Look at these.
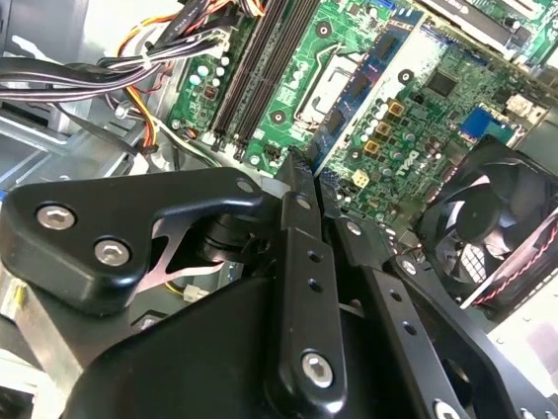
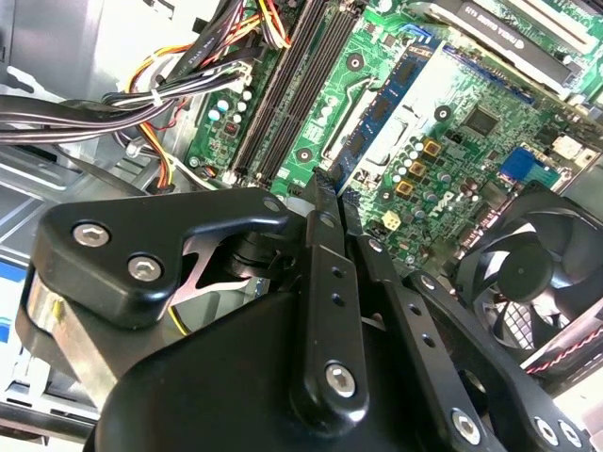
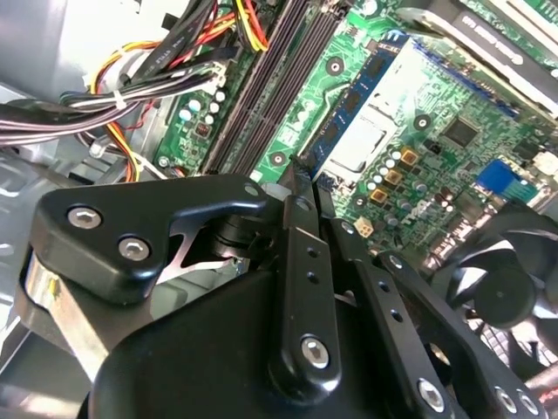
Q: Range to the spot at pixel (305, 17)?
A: It's about 8.0 inches away.
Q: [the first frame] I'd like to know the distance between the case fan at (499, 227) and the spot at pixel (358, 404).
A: About 8.5 inches.
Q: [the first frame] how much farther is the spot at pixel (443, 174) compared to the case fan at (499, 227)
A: 4.2 inches behind.
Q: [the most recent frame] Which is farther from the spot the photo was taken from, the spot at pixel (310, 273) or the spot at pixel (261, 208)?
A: The spot at pixel (261, 208), it's more distant.
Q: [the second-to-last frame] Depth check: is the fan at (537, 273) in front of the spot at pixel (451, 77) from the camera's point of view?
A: yes
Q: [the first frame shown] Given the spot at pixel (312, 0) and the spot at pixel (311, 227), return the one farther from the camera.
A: The spot at pixel (312, 0) is farther.
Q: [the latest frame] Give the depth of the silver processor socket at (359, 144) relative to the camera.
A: The depth is 9.6 inches.
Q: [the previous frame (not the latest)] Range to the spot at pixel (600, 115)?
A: The spot at pixel (600, 115) sits about 7.8 inches away.
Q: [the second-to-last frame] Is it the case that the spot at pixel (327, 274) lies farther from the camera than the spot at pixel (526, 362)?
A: no
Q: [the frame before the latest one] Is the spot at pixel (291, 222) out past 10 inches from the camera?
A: no
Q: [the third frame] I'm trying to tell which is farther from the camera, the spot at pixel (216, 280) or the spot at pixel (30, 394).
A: The spot at pixel (216, 280) is further away.
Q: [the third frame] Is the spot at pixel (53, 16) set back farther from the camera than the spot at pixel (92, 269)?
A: yes
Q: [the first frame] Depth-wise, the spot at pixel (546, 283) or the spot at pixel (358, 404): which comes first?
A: That would be the spot at pixel (358, 404).
